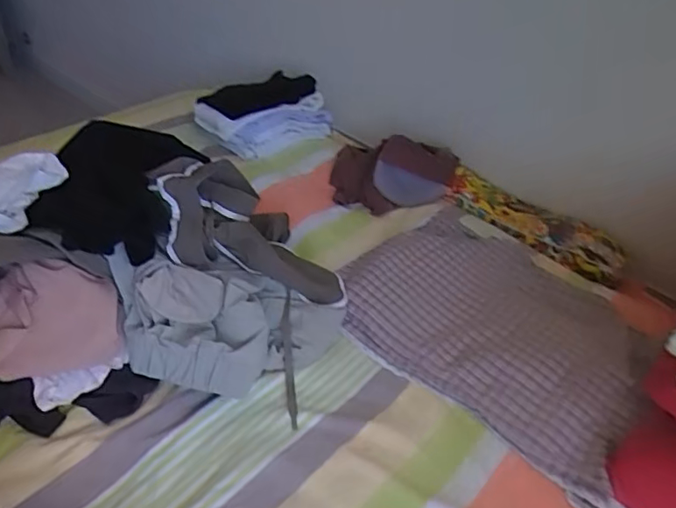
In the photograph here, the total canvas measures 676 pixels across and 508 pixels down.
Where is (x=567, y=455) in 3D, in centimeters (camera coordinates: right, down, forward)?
(26.2, 23.0, 62.4)

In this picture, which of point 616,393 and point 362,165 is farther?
point 362,165

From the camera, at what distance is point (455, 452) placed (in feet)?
2.028

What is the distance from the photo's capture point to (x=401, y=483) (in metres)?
0.582

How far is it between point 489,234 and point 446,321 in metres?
0.235

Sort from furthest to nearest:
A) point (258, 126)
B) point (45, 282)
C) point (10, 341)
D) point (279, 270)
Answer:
point (258, 126) → point (279, 270) → point (45, 282) → point (10, 341)

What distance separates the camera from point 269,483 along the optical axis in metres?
0.570

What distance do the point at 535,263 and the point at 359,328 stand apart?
330 millimetres

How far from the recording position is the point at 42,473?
21.52 inches

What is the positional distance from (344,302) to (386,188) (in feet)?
1.019

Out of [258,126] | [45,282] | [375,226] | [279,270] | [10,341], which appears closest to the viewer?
[10,341]

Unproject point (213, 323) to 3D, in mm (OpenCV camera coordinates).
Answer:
(-147, 82, 643)

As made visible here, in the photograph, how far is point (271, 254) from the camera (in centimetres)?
74.5

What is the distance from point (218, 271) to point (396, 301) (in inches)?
10.18

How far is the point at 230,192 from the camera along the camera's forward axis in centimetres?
78.2

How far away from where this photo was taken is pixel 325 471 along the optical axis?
58.5cm

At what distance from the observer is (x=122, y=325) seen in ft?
2.106

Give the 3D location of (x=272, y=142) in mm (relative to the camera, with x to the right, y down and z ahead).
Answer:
(-132, -227, 1109)

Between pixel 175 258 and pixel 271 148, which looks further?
pixel 271 148

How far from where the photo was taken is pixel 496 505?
57.0 centimetres

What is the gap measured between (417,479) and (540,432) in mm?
165

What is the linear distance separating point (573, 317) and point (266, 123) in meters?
0.658
